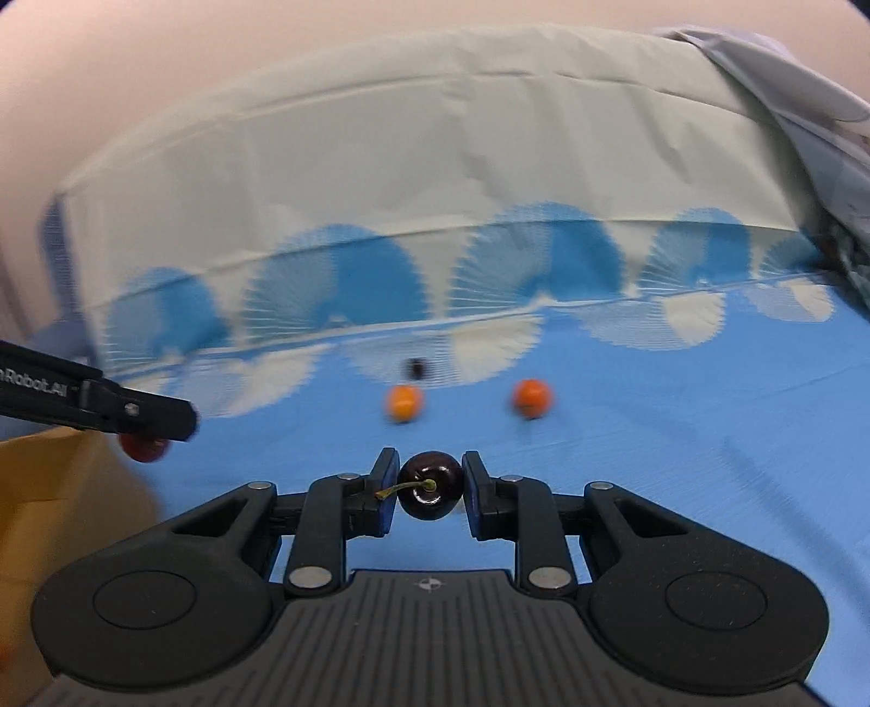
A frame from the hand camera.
Is it correct to say that the dark cherry at (421,504) sits farther from the camera than the orange at (533,398)?

No

Consider two claims. First: the dark cherry at (421,504) is farther from the lens than the orange at (533,398). Second: the orange at (533,398) is farther from the lens than the dark cherry at (421,504). Which one is correct, the second claim or the first claim?

The second claim

